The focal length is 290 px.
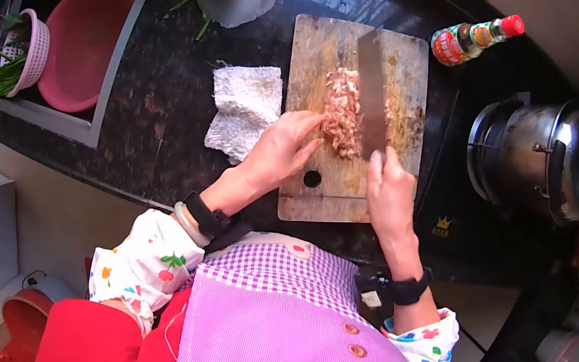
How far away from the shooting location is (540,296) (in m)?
0.638

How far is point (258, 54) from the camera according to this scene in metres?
0.442

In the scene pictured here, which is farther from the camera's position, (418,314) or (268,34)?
(268,34)

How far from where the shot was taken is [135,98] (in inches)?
17.08

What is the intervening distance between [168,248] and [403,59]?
1.534 feet

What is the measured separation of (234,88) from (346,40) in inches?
7.90

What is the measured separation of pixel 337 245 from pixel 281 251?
0.525ft

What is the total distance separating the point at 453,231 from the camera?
543 mm

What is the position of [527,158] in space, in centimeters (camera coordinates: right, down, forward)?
(38.5, -3.4, 35.2)

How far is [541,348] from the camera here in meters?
0.620

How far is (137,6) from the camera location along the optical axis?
0.398m

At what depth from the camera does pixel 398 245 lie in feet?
1.084

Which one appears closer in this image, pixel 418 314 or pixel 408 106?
pixel 418 314

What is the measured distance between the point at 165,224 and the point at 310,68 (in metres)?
0.316

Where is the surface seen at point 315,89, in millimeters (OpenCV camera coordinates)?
(41, -146, 446)

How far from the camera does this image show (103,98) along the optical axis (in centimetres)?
42.8

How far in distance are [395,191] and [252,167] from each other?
174 mm

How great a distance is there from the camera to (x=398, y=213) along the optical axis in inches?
12.99

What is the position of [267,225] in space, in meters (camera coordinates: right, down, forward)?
(-0.039, 0.078, 0.501)

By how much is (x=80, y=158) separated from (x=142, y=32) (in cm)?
25.7
